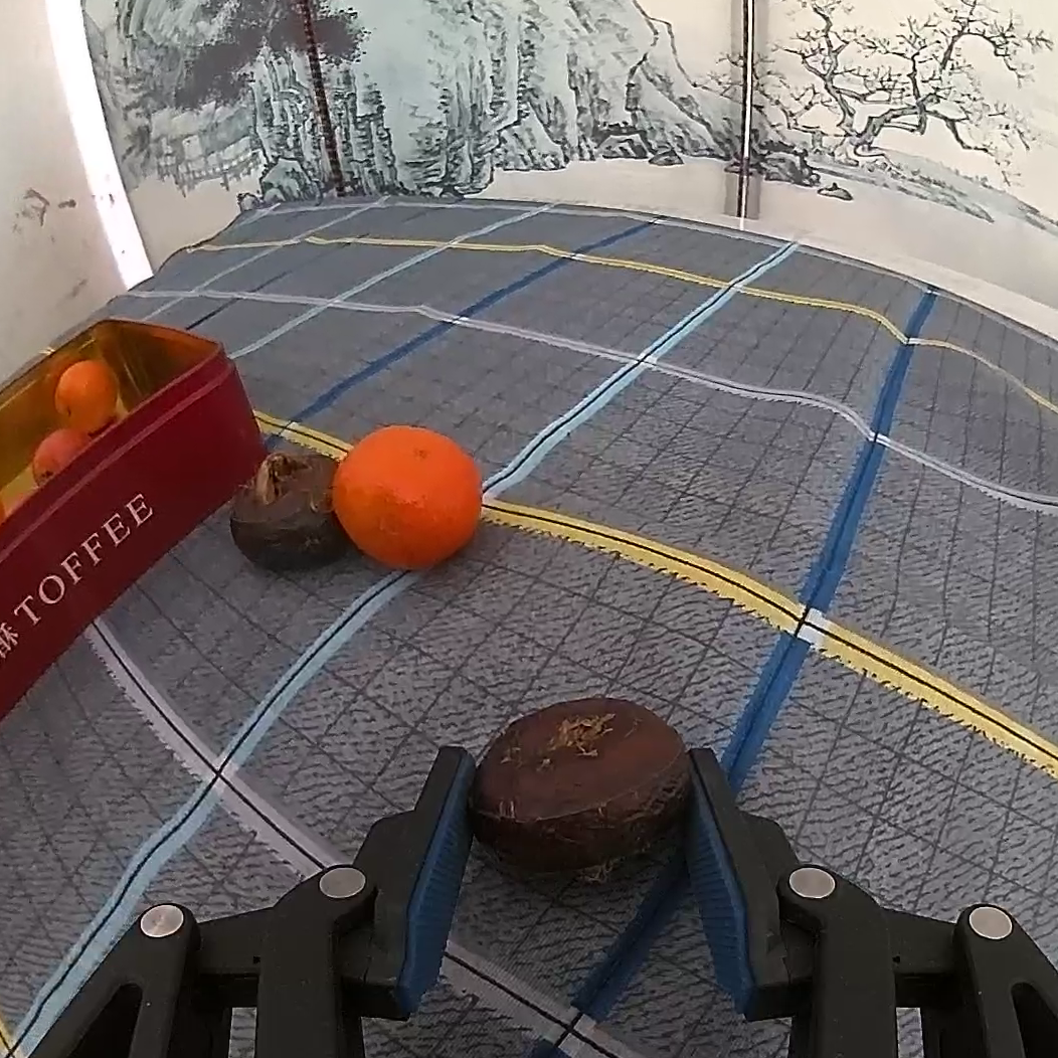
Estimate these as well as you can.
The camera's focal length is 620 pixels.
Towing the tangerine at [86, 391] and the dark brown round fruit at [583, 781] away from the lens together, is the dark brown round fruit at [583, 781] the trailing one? Yes
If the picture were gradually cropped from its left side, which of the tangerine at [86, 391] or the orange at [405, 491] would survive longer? The orange
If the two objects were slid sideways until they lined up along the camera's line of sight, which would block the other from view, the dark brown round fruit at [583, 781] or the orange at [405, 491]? The dark brown round fruit
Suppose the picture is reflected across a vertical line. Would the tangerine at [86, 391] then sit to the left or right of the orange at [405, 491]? Right
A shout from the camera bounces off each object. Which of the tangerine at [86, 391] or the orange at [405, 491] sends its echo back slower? The tangerine
